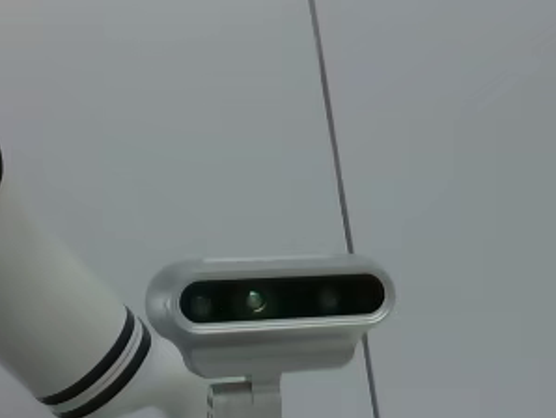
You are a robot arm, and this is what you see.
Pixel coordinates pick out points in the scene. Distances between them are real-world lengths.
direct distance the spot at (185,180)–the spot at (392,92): 7.0 in
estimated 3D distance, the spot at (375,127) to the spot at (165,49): 6.9 in
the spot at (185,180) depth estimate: 34.6 in
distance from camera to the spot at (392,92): 35.0 in
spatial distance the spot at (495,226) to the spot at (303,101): 7.2 in
